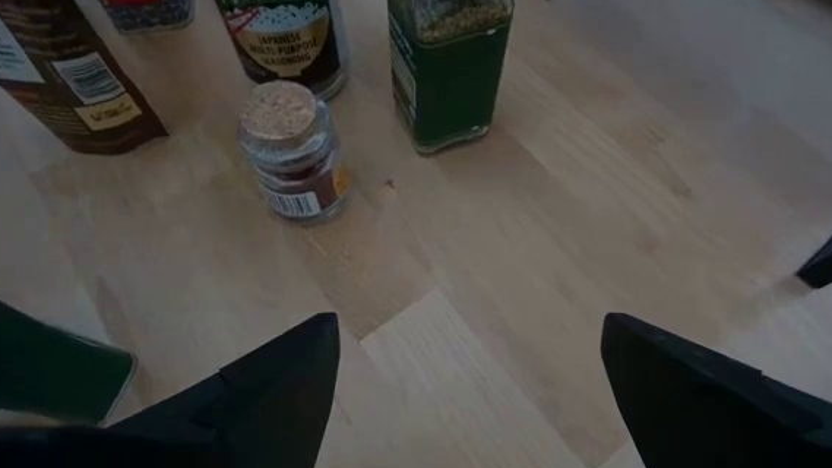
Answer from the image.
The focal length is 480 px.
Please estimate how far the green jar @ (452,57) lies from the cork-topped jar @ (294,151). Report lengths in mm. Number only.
76
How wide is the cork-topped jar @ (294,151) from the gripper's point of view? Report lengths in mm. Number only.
37
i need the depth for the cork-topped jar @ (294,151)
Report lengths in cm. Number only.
19.1
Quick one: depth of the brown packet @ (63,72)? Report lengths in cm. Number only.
20.5
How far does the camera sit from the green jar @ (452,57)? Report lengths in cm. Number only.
19.8
